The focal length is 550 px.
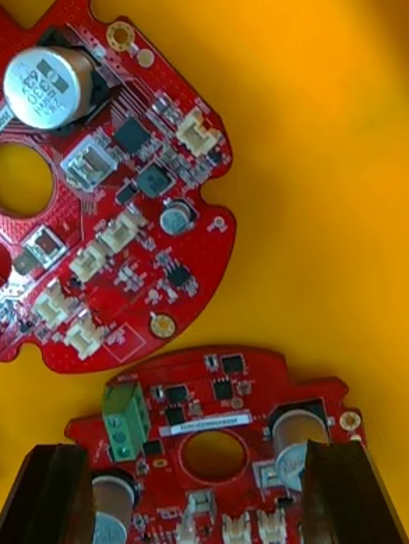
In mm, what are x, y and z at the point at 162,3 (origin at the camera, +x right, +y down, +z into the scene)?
(-9, -58, 112)

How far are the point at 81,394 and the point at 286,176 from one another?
0.091 meters

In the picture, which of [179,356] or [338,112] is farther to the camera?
[179,356]

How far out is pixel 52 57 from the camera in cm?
9.8

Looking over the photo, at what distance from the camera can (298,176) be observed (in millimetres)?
134

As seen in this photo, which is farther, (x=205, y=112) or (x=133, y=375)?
(x=133, y=375)

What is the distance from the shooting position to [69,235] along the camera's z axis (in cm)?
13.1

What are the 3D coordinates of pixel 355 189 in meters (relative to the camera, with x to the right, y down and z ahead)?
(0.038, -0.021, 0.135)

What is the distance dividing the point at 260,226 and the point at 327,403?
0.196 feet

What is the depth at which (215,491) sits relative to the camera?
0.591 ft

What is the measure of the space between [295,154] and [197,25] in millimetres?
38

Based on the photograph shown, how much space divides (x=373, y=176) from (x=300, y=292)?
0.122 feet

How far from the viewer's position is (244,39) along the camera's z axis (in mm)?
116

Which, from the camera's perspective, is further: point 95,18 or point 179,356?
point 179,356

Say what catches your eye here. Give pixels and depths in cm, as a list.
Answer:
- board (205,410): 16.8 cm

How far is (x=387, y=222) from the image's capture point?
140 millimetres

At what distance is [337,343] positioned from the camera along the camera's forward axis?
0.160 m

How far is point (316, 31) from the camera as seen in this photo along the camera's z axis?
0.379 feet
